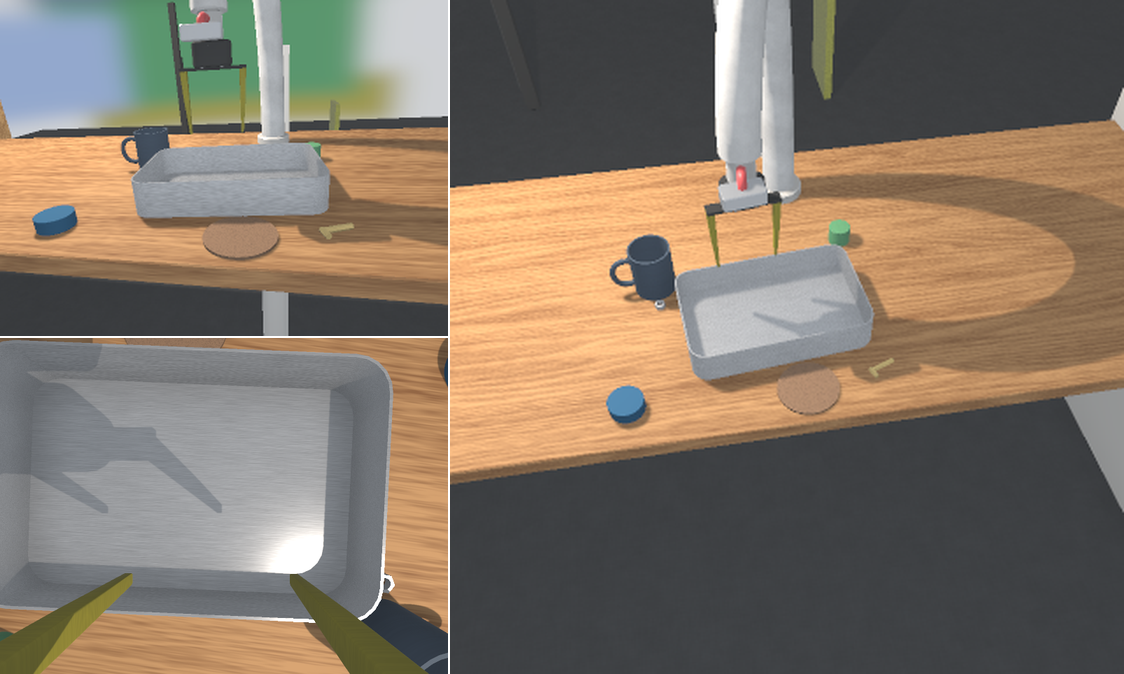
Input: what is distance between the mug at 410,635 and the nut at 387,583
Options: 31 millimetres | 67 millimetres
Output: 67 millimetres
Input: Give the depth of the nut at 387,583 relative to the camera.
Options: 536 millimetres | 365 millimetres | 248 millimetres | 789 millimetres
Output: 248 millimetres
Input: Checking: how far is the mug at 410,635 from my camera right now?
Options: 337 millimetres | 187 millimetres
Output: 187 millimetres
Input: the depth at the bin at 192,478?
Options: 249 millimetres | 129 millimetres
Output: 249 millimetres
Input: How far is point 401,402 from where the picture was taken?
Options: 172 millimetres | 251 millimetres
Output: 251 millimetres
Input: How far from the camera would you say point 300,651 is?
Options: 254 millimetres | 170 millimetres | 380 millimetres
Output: 254 millimetres
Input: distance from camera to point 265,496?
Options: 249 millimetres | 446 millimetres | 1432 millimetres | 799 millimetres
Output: 249 millimetres
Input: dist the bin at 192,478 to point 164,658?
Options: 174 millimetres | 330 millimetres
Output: 174 millimetres
